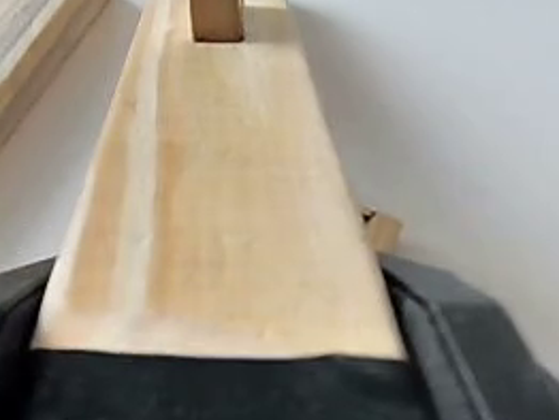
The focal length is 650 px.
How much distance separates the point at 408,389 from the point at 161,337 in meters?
0.028

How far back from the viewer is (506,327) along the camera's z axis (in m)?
0.072

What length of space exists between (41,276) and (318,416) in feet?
0.135

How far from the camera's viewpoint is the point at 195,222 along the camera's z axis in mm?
91

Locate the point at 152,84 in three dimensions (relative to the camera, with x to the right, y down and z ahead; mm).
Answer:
(-23, -22, 115)

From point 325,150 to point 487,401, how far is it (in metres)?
0.054

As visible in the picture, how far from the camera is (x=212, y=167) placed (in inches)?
3.95

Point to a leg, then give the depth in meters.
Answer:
(216, 199), 0.095 meters

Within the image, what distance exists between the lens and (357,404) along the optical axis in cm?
6.8

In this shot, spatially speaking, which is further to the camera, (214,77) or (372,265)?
(214,77)

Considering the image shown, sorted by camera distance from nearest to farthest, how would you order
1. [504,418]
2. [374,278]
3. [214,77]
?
[504,418]
[374,278]
[214,77]

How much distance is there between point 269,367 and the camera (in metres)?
0.071

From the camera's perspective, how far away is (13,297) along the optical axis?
0.075 meters

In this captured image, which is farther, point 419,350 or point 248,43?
point 248,43

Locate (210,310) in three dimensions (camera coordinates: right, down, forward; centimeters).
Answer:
(-0.8, 1.2, 7.8)

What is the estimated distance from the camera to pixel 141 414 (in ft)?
0.214

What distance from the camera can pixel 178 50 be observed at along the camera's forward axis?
0.408 ft
